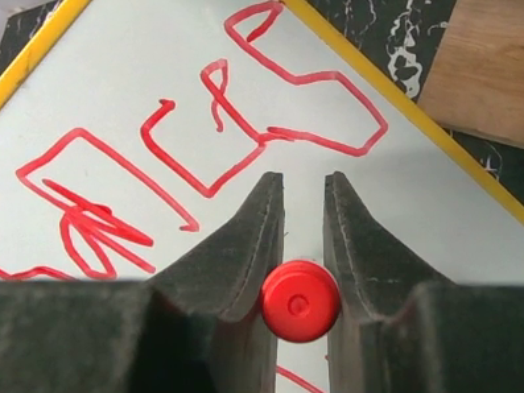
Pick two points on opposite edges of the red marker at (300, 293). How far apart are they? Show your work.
Physical span ≈ 1.3 cm
Opposite edges: (300, 260), (300, 343)
Span in pixels = 343 - 260 = 83 px
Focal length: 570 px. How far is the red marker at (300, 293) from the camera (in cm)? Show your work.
Distance from the camera = focal length · physical span / span in pixels = 570 · 1.3 / 83 = 8.9 cm
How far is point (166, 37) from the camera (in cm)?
18.1
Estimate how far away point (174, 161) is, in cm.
19.6
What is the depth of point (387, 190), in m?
0.22
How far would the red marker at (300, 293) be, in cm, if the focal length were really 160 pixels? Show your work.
Distance from the camera = focal length · physical span / span in pixels = 160 · 1.3 / 83 = 2.5 cm
